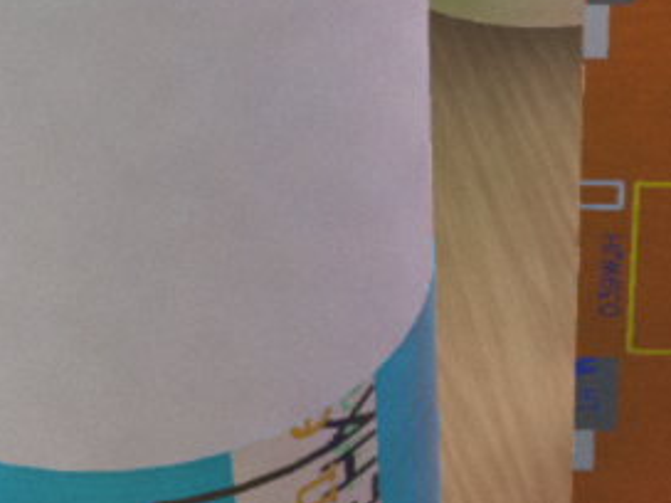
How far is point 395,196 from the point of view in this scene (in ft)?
0.971

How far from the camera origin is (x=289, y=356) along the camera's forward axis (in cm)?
29.2

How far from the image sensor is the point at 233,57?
10.28 inches

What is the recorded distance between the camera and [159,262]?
27.5 centimetres

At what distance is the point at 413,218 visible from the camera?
305 millimetres

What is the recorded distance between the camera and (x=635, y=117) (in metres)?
0.370
